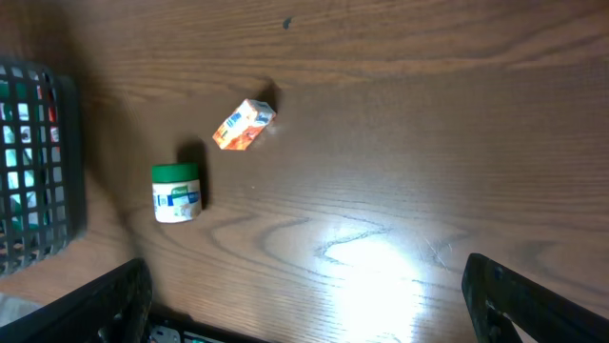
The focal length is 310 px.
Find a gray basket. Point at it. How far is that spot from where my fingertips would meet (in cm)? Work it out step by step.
Where the fingertips would meet: pixel (301, 283), depth ≈ 9.5 cm
Gray basket: pixel (43, 211), depth ≈ 53.3 cm
Forward = object depth − fingertip depth = 53.3 − 9.5 = 43.8 cm
Right of the fingertips ≈ -45.1 cm
Down from the fingertips ≈ 3.7 cm
Distance = √(forward² + right² + down²) = √(43.8² + (-45.1)² + 3.7²) = 63.0 cm
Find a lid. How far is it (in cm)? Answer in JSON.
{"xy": [183, 171], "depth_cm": 45.0}
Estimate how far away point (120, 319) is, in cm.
8.0
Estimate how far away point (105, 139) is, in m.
0.569
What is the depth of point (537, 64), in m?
0.309
